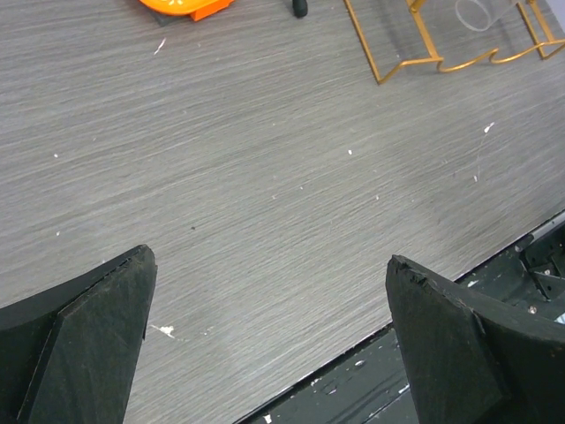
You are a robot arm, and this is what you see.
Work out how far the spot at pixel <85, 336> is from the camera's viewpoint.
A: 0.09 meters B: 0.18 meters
A
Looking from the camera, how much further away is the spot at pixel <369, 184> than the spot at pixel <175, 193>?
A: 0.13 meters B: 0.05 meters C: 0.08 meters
C
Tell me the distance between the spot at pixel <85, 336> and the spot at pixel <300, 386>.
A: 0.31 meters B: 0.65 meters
A
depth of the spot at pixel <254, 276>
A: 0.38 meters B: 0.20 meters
A
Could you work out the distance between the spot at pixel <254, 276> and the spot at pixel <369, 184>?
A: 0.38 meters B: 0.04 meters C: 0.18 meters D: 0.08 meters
C
